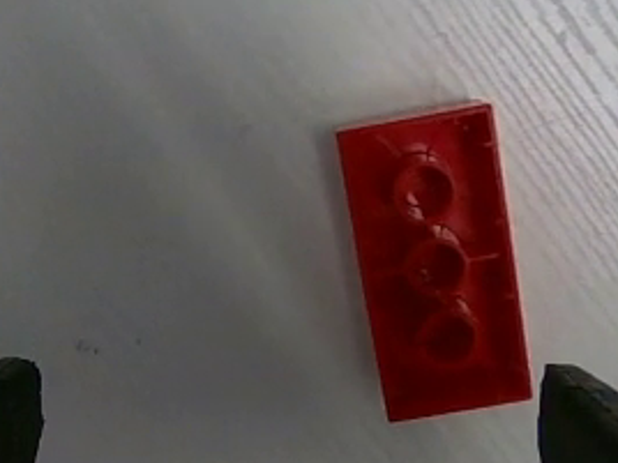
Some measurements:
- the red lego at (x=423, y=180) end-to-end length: 2.6 inches
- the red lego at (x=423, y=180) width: 1.3 inches
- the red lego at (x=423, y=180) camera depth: 7.4 inches
